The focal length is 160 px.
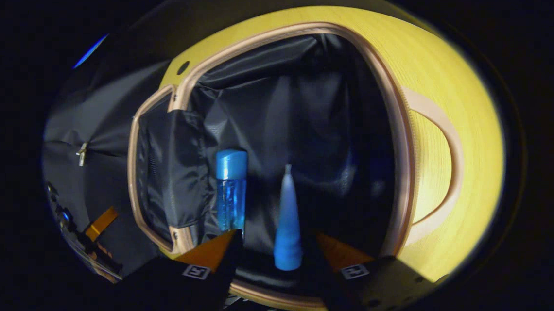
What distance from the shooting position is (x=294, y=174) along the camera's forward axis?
0.166 metres

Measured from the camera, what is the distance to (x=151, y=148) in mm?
226

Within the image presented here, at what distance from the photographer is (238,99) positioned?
198 mm

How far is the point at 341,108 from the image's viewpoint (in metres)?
0.149

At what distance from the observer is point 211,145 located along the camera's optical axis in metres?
0.193

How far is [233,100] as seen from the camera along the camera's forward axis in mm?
201

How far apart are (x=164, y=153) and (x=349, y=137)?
20.8 centimetres

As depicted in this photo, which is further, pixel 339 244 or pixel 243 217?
pixel 243 217

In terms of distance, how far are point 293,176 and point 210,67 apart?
0.191 m

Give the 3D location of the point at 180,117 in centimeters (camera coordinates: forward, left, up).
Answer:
(15.5, 11.6, 5.4)

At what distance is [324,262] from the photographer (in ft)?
0.233

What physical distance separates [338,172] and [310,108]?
85 mm

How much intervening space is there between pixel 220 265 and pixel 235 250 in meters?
0.041

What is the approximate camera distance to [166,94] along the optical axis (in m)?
0.196

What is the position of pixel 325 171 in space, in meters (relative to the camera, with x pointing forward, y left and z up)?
(0.154, -0.050, -0.018)

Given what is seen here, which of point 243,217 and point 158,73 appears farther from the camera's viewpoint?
point 158,73

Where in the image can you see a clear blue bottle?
(231, 193)
